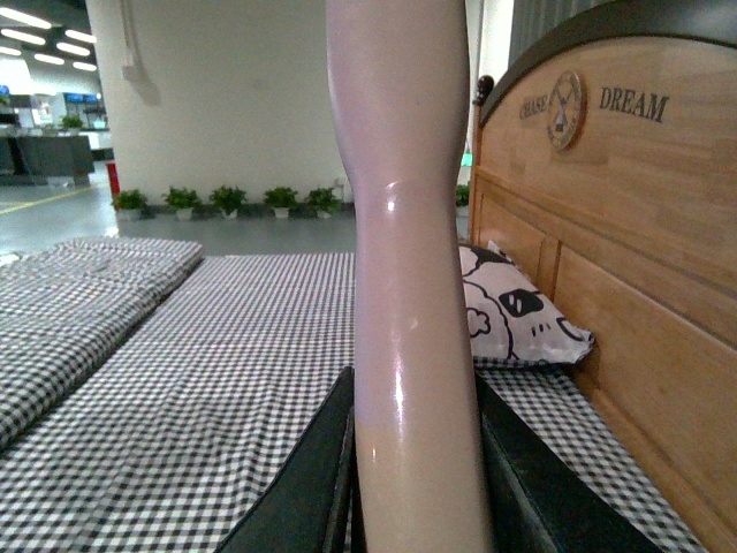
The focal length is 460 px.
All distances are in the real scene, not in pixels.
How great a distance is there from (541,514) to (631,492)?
2.331 ft

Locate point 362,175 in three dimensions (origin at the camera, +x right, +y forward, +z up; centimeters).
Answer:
(-0.2, 10.7, 2.5)

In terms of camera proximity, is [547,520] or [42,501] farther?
[42,501]

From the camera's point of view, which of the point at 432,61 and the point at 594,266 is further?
the point at 594,266

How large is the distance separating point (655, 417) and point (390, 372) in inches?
28.95

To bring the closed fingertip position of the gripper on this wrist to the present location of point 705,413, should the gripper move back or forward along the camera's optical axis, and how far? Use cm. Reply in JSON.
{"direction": "forward", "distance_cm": 47.0}

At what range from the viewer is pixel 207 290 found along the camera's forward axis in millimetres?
1382

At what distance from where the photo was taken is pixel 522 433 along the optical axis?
0.250 feet

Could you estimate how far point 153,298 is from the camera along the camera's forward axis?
124.3 centimetres

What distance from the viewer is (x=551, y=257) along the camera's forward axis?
1.00m

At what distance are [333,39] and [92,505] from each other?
715mm

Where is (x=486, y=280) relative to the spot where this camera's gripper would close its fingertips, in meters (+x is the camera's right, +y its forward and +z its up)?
(0.241, 0.870, 0.025)

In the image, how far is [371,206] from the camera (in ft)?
0.34

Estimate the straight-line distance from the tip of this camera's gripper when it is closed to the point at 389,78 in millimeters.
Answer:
70

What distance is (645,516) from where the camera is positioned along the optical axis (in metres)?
0.59

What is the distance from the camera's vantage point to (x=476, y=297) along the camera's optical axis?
92.7 centimetres

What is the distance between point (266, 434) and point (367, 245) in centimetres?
72.1

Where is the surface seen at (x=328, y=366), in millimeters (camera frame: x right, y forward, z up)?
(-83, 954, -177)

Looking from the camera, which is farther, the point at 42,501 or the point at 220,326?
the point at 220,326

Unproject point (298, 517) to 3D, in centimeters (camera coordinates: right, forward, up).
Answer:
(-1.0, 6.4, -3.3)

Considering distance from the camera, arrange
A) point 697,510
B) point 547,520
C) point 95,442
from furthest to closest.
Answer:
point 95,442 → point 697,510 → point 547,520

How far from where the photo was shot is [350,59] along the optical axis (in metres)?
0.11

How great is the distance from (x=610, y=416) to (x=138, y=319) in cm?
106.9

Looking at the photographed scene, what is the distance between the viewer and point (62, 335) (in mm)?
954

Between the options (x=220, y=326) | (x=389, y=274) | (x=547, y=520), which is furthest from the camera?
(x=220, y=326)

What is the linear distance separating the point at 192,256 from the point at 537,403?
1.21m

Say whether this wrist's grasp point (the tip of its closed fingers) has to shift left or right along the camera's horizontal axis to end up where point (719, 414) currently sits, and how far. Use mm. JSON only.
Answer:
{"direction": "right", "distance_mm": 415}
